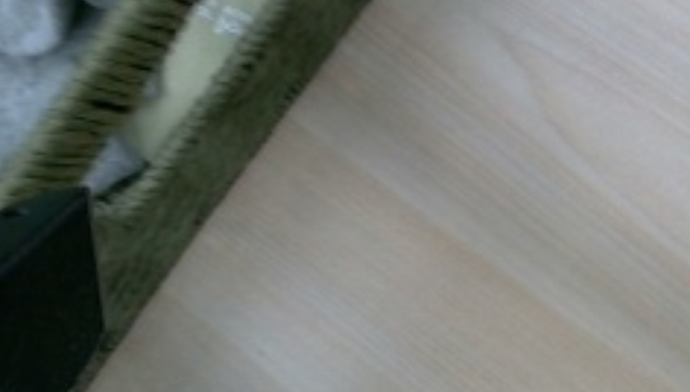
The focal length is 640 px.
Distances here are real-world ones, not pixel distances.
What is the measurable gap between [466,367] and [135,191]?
0.424 feet

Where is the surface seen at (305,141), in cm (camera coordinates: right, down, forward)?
(-1.5, -2.1, 23.9)

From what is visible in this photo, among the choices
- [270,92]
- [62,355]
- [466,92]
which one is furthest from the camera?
[466,92]

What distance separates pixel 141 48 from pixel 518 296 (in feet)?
0.509

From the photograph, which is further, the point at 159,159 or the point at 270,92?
the point at 270,92

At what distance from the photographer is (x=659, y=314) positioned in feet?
0.714

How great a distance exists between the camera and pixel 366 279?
23.4 cm

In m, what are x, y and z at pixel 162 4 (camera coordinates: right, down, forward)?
(-0.037, -0.038, 0.126)

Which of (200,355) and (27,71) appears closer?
(27,71)

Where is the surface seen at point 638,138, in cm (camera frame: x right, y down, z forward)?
(10.3, -2.0, 22.0)

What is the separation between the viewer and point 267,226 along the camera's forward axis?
0.240m

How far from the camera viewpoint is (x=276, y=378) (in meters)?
0.238

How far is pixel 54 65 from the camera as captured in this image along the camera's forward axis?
21.3 cm

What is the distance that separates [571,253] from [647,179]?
3.7cm

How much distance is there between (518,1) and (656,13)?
4.8 cm

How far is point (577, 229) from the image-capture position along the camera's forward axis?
0.730ft

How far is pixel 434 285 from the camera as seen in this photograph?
0.754 ft

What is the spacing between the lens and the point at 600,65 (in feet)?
0.731

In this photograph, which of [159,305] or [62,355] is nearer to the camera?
[62,355]

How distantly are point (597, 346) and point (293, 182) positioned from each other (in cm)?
12.2

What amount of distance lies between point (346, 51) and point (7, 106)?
4.81 inches

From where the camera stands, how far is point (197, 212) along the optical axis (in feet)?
0.737

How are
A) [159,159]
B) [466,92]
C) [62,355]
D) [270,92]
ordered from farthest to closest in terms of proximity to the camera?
[466,92], [270,92], [159,159], [62,355]
